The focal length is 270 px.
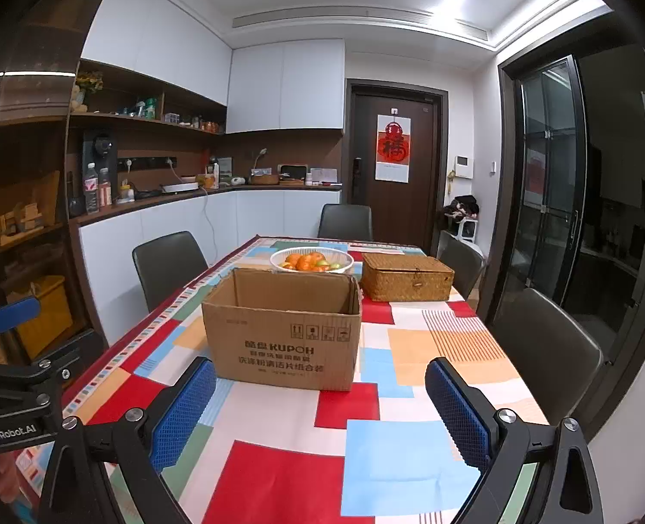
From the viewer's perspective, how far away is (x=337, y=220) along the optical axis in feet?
6.304

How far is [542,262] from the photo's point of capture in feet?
4.142

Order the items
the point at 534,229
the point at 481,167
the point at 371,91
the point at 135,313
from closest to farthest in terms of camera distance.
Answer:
the point at 135,313, the point at 534,229, the point at 481,167, the point at 371,91

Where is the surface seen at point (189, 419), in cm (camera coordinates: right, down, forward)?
(-5.0, 5.8, 7.8)

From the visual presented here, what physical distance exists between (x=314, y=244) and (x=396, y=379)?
3.055 feet

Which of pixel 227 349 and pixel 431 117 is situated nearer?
pixel 227 349

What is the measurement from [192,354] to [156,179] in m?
1.730

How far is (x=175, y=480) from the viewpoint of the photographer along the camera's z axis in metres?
0.204

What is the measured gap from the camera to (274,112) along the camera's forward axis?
6.333 ft

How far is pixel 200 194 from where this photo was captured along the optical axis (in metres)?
1.616

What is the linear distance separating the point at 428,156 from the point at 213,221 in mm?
2065

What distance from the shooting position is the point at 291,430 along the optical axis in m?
0.314

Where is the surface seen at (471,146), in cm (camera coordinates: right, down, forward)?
(142.1, -114.0, 209.4)

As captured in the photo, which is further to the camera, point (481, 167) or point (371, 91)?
point (371, 91)

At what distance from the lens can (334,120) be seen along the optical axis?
6.276 feet

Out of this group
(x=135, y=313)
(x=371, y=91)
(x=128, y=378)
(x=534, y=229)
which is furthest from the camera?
(x=371, y=91)

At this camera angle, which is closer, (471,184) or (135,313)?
(135,313)

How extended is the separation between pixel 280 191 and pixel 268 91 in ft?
2.971

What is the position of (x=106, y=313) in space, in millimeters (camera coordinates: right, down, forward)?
(-956, 205, 868)

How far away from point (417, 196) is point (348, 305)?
2.316m

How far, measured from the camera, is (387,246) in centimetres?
132.1

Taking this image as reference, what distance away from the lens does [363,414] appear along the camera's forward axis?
0.347 m

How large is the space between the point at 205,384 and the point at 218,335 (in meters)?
0.298
